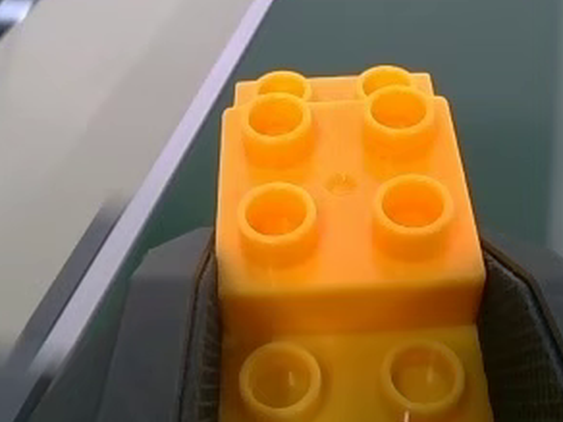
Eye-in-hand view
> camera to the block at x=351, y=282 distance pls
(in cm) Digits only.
8.5
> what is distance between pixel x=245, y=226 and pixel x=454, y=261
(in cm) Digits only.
2.4
